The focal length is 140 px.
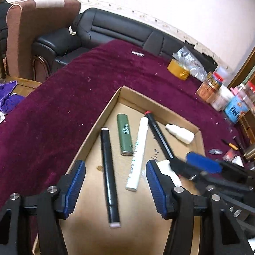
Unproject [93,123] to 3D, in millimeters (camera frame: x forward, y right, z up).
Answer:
(220, -56, 7)

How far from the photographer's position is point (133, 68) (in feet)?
1.360

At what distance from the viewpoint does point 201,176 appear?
117 millimetres

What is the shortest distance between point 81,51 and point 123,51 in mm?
904

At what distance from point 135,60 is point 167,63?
240mm

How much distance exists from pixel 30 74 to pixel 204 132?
1.452 m

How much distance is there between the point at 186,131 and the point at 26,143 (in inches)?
11.60

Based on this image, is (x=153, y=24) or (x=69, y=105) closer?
(x=69, y=105)

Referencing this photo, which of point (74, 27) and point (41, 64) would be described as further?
point (74, 27)

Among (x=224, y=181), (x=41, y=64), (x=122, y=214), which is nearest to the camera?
(x=224, y=181)

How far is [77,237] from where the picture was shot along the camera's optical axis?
10.9 cm

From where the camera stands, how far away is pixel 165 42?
1210 millimetres

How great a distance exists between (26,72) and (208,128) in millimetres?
1437

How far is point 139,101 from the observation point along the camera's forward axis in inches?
10.57

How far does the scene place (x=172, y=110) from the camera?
0.350 m

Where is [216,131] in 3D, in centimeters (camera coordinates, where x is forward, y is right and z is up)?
(39.9, 31.6, -1.4)

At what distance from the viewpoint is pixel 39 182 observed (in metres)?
0.129

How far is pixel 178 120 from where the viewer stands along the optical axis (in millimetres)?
274

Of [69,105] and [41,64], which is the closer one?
[69,105]

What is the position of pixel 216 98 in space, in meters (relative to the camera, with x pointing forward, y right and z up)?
(0.500, 0.403, 0.127)

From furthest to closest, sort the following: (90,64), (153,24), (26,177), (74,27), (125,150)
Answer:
(153,24)
(74,27)
(90,64)
(125,150)
(26,177)

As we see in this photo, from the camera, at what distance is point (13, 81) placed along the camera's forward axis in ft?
1.684

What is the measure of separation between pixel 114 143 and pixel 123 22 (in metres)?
1.456
